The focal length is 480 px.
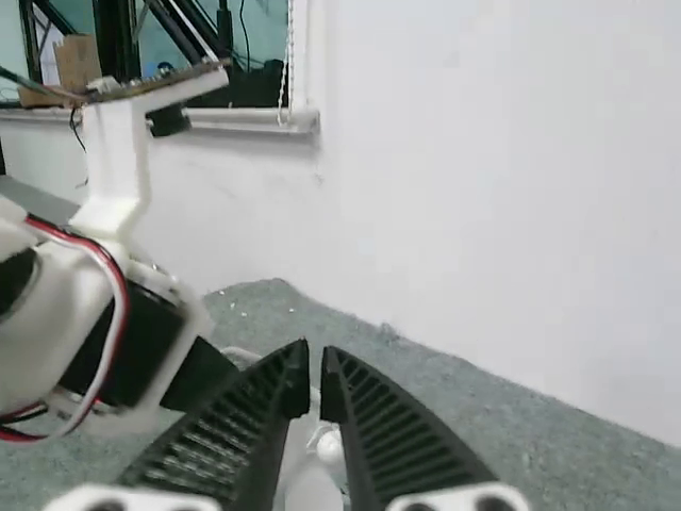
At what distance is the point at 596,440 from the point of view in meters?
0.490

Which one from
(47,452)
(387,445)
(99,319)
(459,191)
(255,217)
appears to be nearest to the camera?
(387,445)

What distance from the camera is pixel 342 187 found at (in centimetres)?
70.3

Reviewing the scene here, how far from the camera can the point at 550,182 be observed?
1.690ft

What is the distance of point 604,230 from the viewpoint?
0.493 m

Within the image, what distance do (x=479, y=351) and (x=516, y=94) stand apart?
1.031ft

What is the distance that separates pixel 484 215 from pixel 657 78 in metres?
0.215

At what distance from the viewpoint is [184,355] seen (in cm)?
20.8

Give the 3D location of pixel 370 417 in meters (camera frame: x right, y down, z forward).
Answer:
(0.004, 0.033, 0.098)

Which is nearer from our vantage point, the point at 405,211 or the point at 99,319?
the point at 99,319

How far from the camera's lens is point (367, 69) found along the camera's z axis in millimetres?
621

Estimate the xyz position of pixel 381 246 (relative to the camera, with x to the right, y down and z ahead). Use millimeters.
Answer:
(45, -14, 686)

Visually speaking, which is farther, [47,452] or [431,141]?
[431,141]

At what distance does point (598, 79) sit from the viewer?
460 mm

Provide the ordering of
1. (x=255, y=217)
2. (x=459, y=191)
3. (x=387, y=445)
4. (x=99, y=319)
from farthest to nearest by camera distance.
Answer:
(x=255, y=217)
(x=459, y=191)
(x=99, y=319)
(x=387, y=445)

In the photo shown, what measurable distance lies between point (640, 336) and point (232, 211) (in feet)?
2.168

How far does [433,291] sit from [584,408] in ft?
0.735

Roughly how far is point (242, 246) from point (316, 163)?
26.0 cm

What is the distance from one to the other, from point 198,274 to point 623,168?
0.814 m

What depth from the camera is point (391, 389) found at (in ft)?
0.353

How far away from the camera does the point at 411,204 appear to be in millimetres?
638

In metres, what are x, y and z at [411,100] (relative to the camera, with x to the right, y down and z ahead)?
(0.076, -0.193, 0.597)

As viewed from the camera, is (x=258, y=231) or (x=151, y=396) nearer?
(x=151, y=396)
